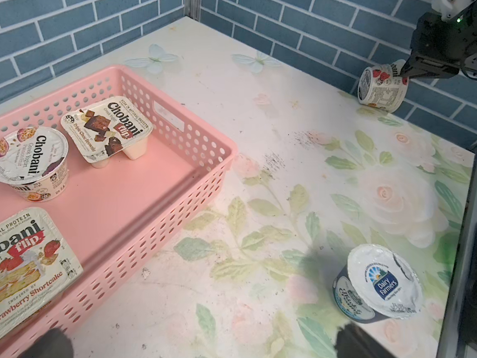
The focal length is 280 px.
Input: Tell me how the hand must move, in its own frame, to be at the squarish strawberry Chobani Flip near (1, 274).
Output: Go 7.9 inches left, 4.8 inches down and 5.6 inches forward.
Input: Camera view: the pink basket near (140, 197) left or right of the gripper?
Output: Left, I think.
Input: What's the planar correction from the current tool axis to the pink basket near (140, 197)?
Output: The sideways and vertical offset from the gripper's axis to the pink basket near (140, 197) is 3.4 inches left and 4.7 inches down.
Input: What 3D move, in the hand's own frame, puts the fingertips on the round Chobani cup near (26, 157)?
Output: Measured from the fingertips in the gripper frame, the round Chobani cup near (26, 157) lies 8.7 inches left, 2.2 inches down and 10.1 inches forward.
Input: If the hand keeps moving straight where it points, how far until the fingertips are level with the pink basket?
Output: The pink basket: 10.7 inches.
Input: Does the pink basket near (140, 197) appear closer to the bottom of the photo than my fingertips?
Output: No.
